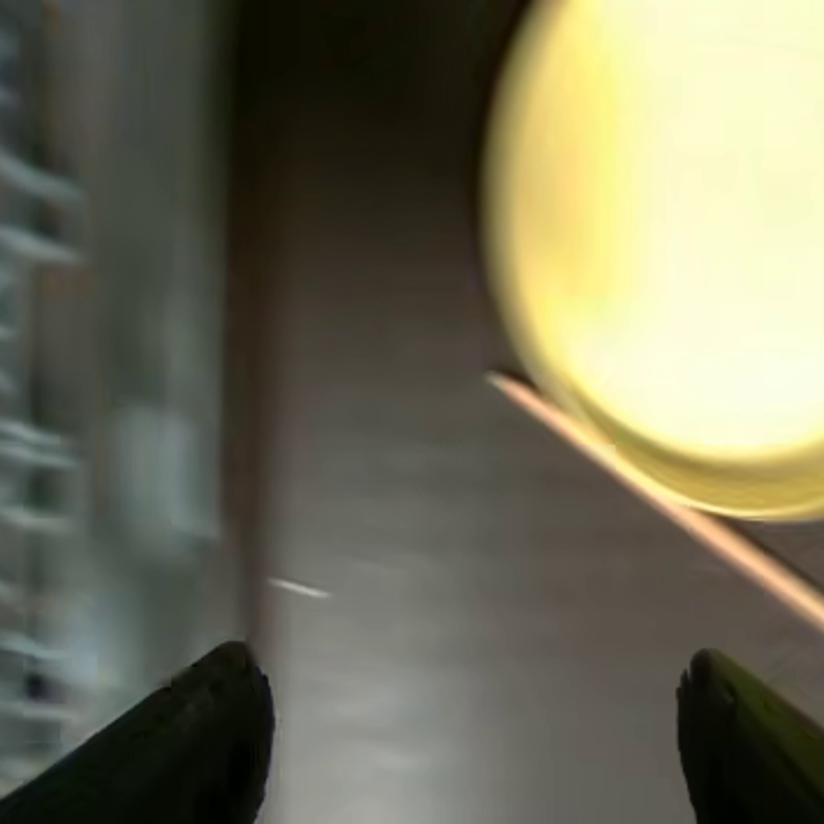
### On a centred gripper, which side is a bumper pad against the plate near (771, 244) least needed, right or left?
left

### If every pixel's y were replaced by height minus y, which side would the plate near (771, 244) land on, left or right?
right

